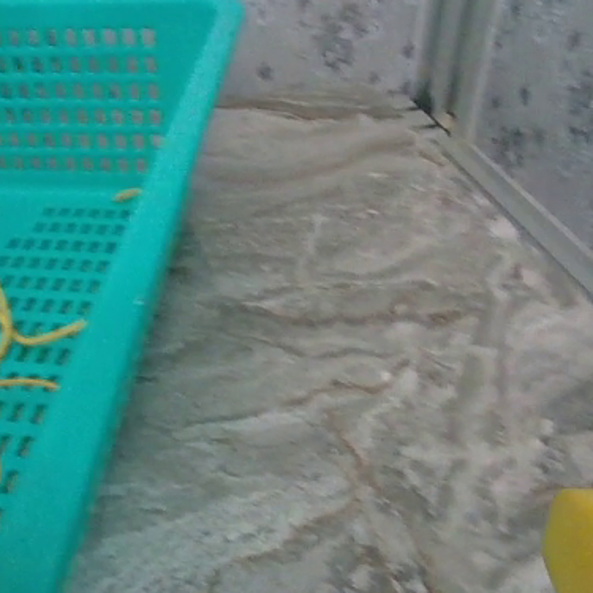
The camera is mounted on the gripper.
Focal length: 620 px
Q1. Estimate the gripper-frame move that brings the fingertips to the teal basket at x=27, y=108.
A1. Left by 10.8 centimeters, up by 2.1 centimeters, forward by 26.3 centimeters

